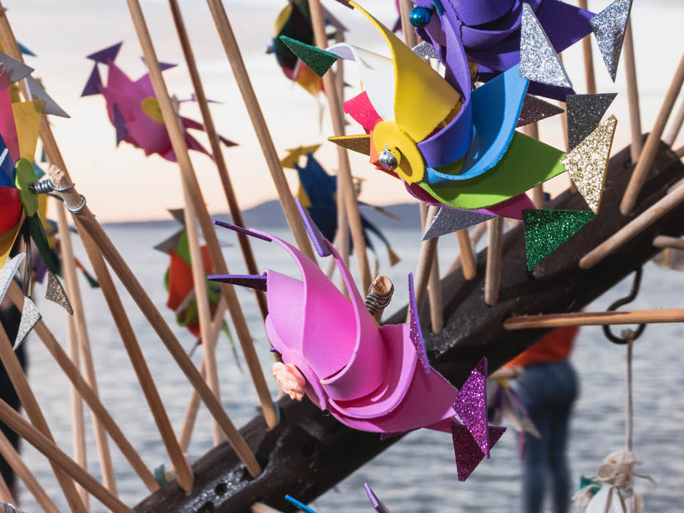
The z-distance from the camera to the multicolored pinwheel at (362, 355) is 748 mm.
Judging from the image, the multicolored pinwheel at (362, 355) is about 185 mm long.
